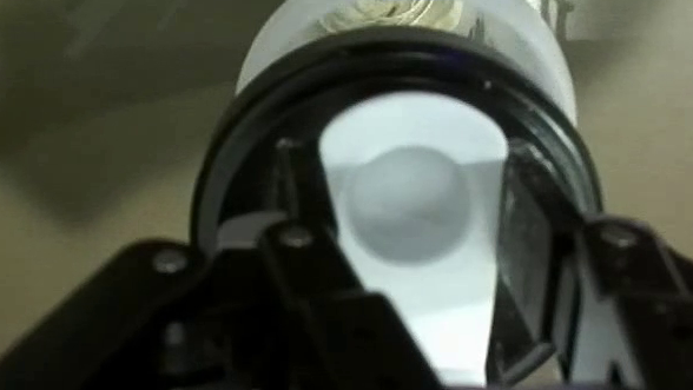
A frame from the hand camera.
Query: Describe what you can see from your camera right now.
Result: Black mechanical parts with visible screws fill the lower part of the view, around a pale, elongated piece with a round grey area on it. Behind them is a round object with a thick black rim and a whitish, translucent-looking part at the top. The background is a blurry tan surface with a darker shadowed area on the left.
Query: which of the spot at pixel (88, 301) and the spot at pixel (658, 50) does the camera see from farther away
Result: spot at pixel (658, 50)
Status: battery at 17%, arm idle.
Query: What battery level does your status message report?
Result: The status message reports a battery level of 17%.
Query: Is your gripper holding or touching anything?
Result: The black gripper parts overlap a round, black-rimmed object in view, but I can't tell for sure whether they are holding or touching it.
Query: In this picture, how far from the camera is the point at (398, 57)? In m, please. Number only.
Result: 0.178
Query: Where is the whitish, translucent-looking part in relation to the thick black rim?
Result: It is next to the black rim, just above it in the view.
